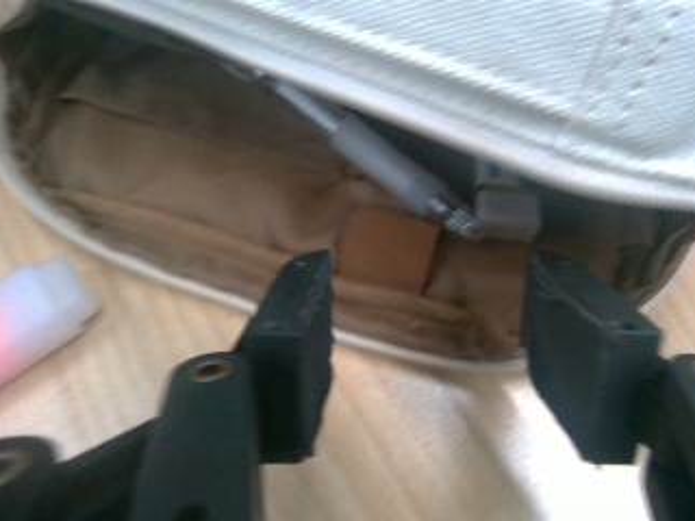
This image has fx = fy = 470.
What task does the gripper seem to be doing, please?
Possibly reaching into or packing a pouch.
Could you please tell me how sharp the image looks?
Somewhat blurry and soft.
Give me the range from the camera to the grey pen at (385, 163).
I'd say 14 cm.
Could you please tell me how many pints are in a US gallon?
There are eight US pints in one US gallon.
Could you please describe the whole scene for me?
A white fabric pouch with a brown lining lies open on a light wooden surface, with a grey pen and a few other small items inside. Two black gripper fingers reach in from the bottom of the view. A whitish object with a pink or red glow is partly visible at the left edge.
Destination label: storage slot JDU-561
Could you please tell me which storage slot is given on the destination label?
The destination label gives storage slot JDU-561.
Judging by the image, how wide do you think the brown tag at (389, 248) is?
My estimate is 3 cm.
